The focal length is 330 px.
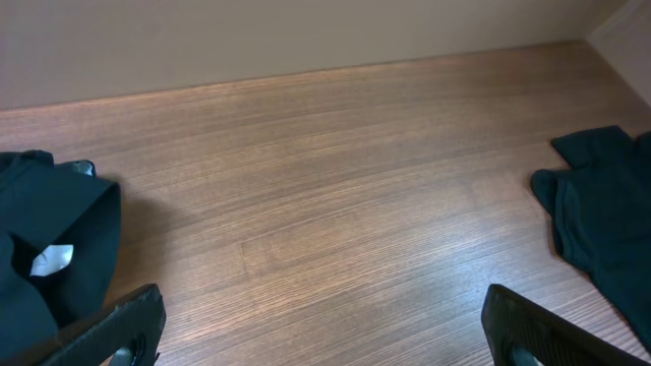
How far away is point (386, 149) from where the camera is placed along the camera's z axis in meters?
0.546

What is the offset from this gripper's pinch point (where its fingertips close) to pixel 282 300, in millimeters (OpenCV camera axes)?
(-53, 111, 314)

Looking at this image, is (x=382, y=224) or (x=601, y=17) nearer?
(x=382, y=224)

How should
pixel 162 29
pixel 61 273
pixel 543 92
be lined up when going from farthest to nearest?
pixel 543 92, pixel 162 29, pixel 61 273

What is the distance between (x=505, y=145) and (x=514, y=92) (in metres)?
0.153

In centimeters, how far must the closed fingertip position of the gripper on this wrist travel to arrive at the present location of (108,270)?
31.7

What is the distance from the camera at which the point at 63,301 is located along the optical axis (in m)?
0.287

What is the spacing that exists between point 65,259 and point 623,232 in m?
0.785

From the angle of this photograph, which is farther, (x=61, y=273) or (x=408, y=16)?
(x=408, y=16)

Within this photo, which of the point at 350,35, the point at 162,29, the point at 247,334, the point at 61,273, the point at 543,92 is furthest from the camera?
the point at 543,92

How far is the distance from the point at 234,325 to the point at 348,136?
12.81 inches

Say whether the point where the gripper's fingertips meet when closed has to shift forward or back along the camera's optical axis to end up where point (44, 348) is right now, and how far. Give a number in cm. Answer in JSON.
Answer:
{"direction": "back", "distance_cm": 3.5}

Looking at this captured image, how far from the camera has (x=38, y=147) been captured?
444mm

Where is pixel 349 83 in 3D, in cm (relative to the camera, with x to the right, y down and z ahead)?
(4.3, -18.3, 60.2)

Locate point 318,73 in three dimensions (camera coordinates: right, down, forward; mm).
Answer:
(-13, -200, 599)

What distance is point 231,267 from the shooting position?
0.417 m

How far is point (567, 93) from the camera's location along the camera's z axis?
0.707 meters

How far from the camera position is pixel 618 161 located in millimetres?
631

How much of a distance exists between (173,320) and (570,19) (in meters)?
0.942

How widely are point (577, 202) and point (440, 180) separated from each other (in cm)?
23.4

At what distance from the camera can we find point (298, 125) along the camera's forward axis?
538 mm

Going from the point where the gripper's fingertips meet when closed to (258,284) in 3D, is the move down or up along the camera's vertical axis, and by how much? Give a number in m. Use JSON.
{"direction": "down", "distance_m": 0.092}

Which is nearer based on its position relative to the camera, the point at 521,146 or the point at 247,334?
the point at 247,334

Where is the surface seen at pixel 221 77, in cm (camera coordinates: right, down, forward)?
(-17.2, -17.4, 54.0)

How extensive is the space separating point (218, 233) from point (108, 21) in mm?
294

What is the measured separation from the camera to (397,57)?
0.642 metres

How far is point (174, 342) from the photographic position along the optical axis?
14.50 inches
